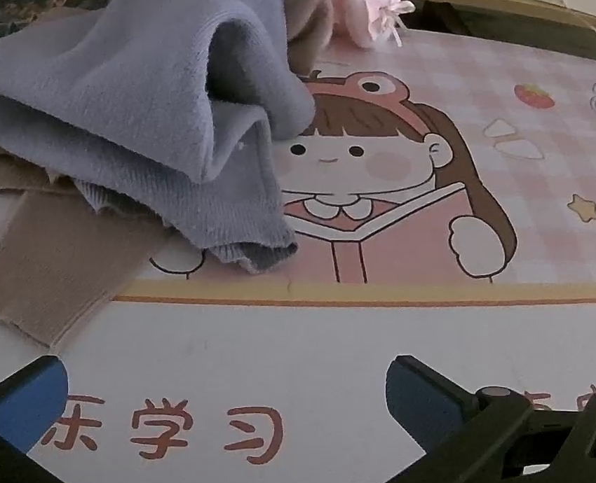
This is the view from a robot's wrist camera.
Q: Compared with the point at (555, 87), is the point at (437, 368) closer to the camera?
A: yes
Q: Compared with the point at (445, 319), is the point at (383, 193) closer to the camera?
A: no
Q: Say the depth of the point at (19, 323). Tell me briefly.
A: The point at (19, 323) sits about 0.215 metres away.
Q: Checking: how far is the point at (310, 360) from my camera right now? Tell me briefly.
A: The depth is 0.224 metres.
